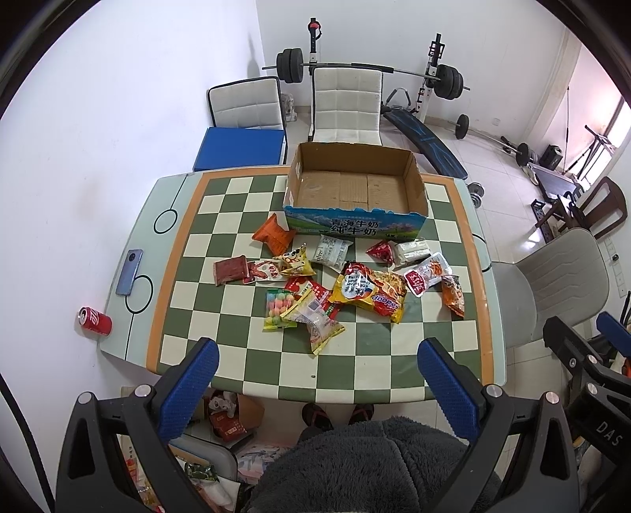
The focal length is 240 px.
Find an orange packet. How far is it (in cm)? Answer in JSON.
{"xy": [274, 233], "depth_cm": 61.4}
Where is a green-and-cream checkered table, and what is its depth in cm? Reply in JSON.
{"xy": [260, 367], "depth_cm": 50.9}
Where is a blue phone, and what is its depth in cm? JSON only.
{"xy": [129, 272], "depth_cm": 61.2}
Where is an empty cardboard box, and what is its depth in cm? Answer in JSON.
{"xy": [355, 186], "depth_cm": 71.0}
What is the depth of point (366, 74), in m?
1.024
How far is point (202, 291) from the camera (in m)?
0.595
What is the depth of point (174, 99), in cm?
73.0
